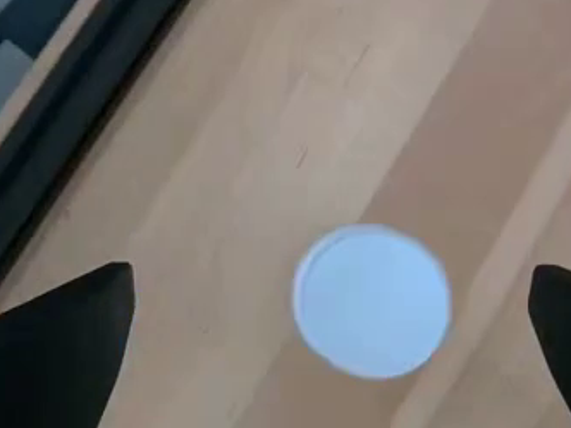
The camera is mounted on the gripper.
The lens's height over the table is 21 cm.
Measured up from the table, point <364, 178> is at 0 cm.
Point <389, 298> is 7 cm above the table.
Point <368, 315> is 7 cm above the table.
